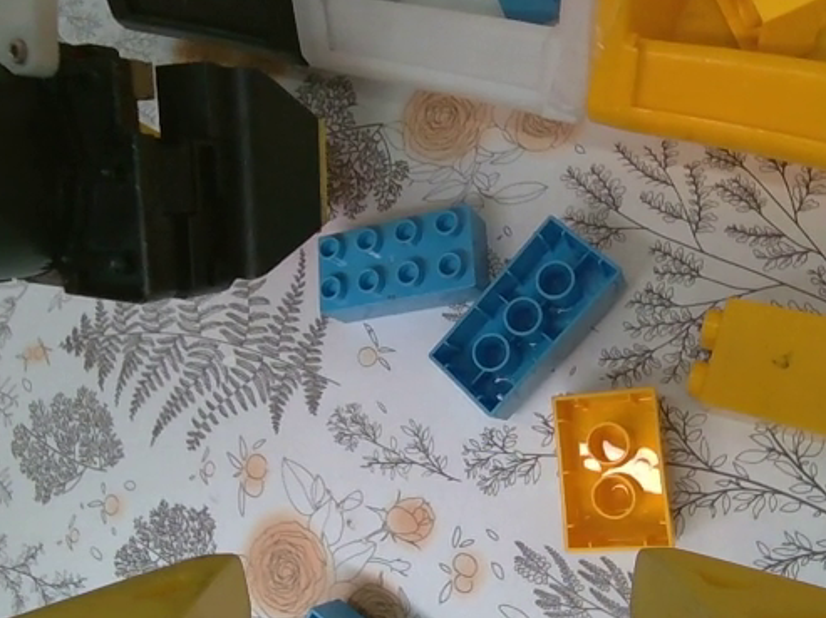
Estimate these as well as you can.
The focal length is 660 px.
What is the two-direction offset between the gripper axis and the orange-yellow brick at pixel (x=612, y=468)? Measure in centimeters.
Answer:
right 5.5 cm / down 5.1 cm
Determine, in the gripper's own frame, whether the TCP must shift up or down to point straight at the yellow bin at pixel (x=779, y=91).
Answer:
up
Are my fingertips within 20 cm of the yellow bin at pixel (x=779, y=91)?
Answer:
yes
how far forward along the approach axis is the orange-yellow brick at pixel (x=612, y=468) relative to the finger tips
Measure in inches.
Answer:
3.7 in
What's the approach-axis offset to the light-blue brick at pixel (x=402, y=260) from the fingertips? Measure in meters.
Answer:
0.160 m
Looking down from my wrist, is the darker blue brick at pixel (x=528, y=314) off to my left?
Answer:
no
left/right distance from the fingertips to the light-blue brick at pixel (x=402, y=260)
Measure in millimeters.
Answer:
left 11 mm
